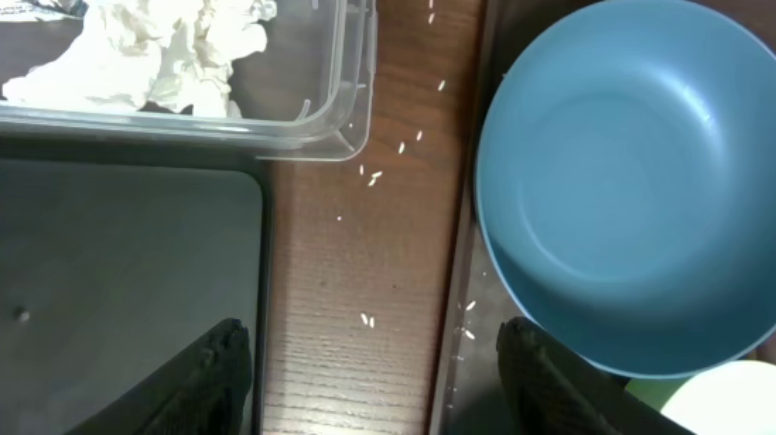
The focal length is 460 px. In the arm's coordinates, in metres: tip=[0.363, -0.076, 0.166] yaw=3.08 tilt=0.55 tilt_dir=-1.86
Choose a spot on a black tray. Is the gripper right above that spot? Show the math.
Black tray: at (84, 278)
Spot straight below the gripper: (326, 260)
Offset right in the image ≈ -0.132 m
Offset up in the image ≈ -0.010 m
Image right, in the arm's axes = (cos(yaw), sin(yaw)) = (cos(3.08), sin(3.08)) = (-0.998, 0.062)
Image up, in the arm's axes = (-sin(yaw), cos(yaw)) = (-0.062, -0.998)
Move = offset right × image right + offset up × image up = -0.132 × (-0.998, 0.062) + (-0.010) × (-0.062, -0.998) = (0.132, 0.002) m
Target = tip + move = (0.363, -0.076) + (0.132, 0.002) = (0.495, -0.074) m
Distance to move = √(0.132² + 0.002²) = 0.132 m
Lined up (within 0.02 m)? 0.132 ≥ 0.02, so no
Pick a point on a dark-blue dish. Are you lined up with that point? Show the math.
Dark-blue dish: at (643, 181)
Spot straight below the gripper: (326, 260)
Offset right in the image ≈ 0.197 m
Offset up in the image ≈ 0.050 m
Image right, in the arm's axes = (cos(yaw), sin(yaw)) = (cos(3.08), sin(3.08)) = (-0.998, 0.062)
Image up, in the arm's axes = (-sin(yaw), cos(yaw)) = (-0.062, -0.998)
Move = offset right × image right + offset up × image up = 0.197 × (-0.998, 0.062) + 0.050 × (-0.062, -0.998) = (-0.200, -0.038) m
Target = tip + move = (0.363, -0.076) + (-0.200, -0.038) = (0.163, -0.114) m
Distance to move = √((-0.200)² + (-0.038)²) = 0.204 m
Lined up (within 0.02 m)? 0.204 ≥ 0.02, so no
